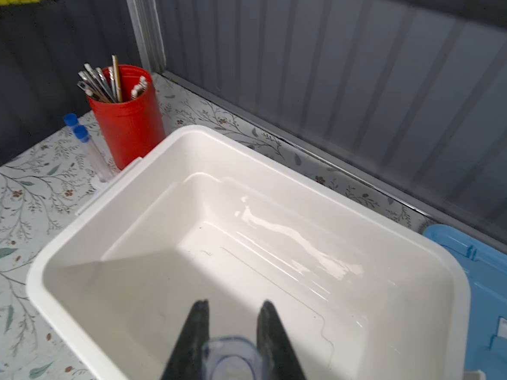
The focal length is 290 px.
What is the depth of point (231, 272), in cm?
42.1
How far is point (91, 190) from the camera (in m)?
0.52
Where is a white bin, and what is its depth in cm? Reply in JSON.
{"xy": [211, 224], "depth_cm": 47.1}
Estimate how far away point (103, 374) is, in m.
0.21
